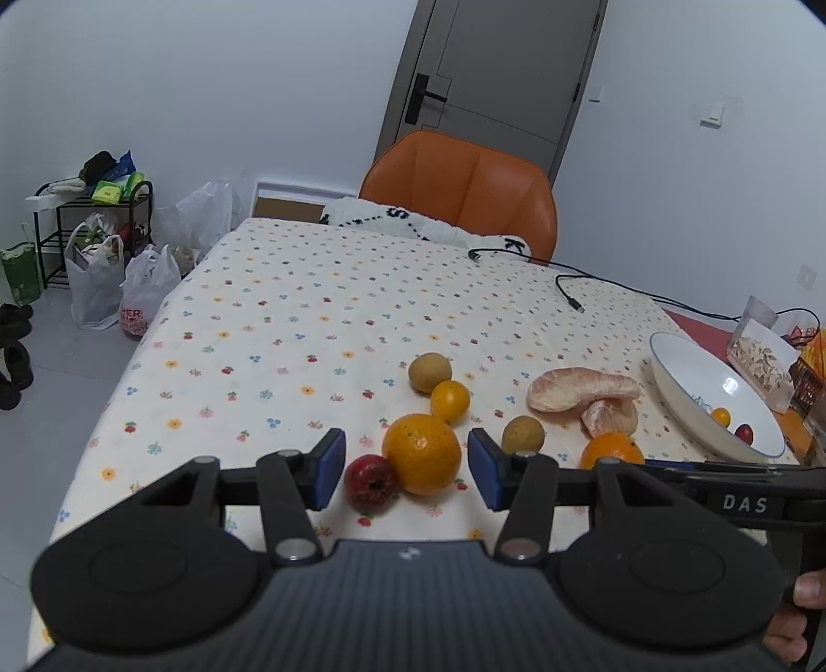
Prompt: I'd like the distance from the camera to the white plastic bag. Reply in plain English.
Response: The camera depth at the white plastic bag is 113.2 cm.

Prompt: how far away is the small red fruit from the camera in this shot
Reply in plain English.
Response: The small red fruit sits 16.1 cm from the camera.

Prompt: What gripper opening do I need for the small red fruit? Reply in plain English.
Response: The estimated width of the small red fruit is 2.4 cm.

